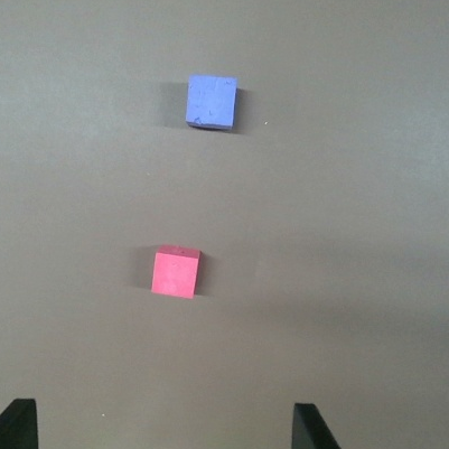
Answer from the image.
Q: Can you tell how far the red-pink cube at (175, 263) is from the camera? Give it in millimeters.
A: About 608 mm from the camera.
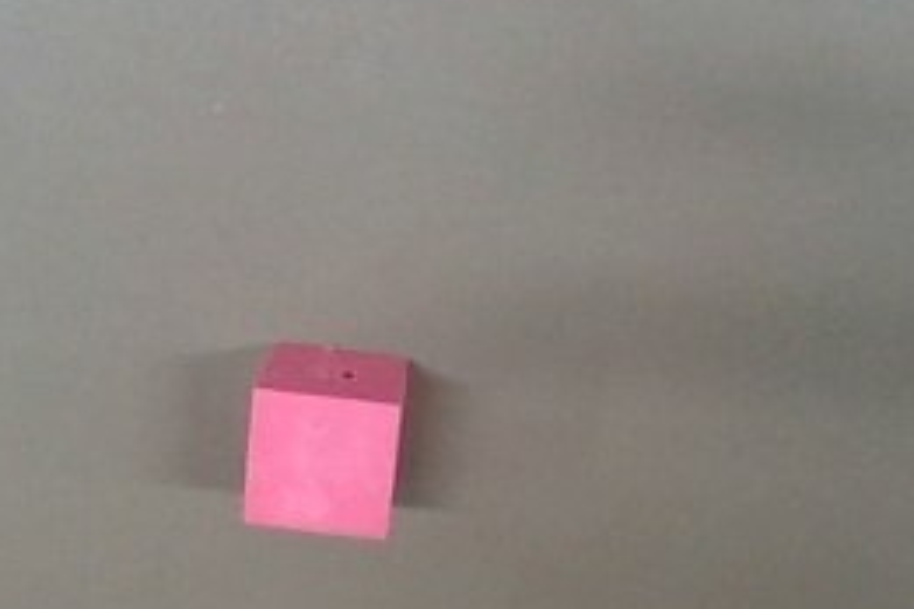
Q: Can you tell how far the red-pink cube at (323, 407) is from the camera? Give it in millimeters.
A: About 544 mm from the camera.
